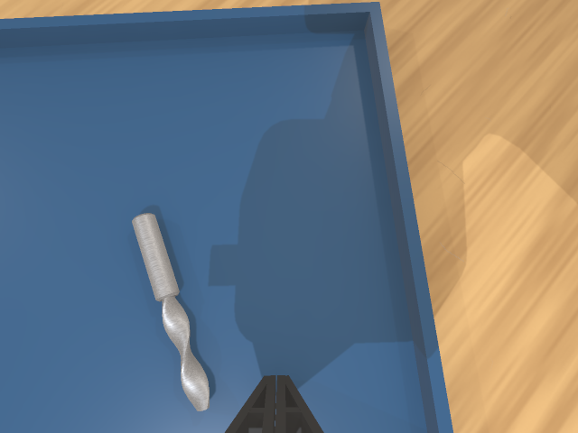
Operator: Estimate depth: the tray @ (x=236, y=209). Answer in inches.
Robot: ~7.0 inches
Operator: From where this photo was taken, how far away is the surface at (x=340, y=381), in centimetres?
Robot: ~16.2 centimetres
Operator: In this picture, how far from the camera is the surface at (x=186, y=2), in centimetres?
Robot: ~20.6 centimetres
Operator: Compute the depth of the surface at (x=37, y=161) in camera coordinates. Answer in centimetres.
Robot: ~17.9 centimetres
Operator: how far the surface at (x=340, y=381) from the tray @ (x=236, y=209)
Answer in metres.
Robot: ~0.088 metres
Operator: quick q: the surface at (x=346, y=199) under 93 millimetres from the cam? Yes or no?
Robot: No
